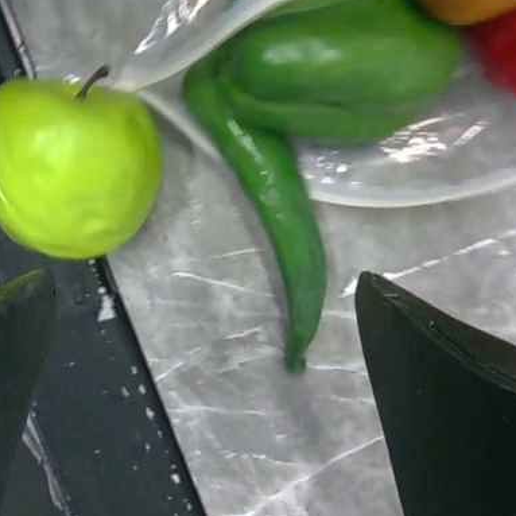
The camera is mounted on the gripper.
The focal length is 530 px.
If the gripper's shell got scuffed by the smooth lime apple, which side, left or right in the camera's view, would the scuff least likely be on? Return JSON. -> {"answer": "right"}
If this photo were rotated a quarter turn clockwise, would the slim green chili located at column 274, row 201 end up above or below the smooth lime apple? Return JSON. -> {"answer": "below"}
